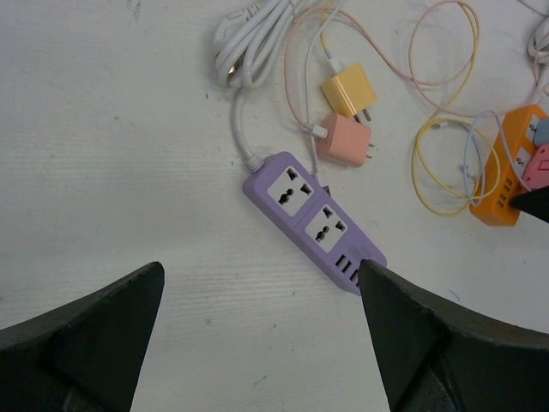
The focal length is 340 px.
- Ranked by vertical place in the image, with rank 1 nearest the top edge, which of the purple power strip or the yellow adapter has the higher-numbered rank?
a) the yellow adapter
b) the purple power strip
- b
- After a quarter turn clockwise of the image, which of the yellow adapter or the purple power strip lies closer to the left edge?
a) the purple power strip
b) the yellow adapter
- a
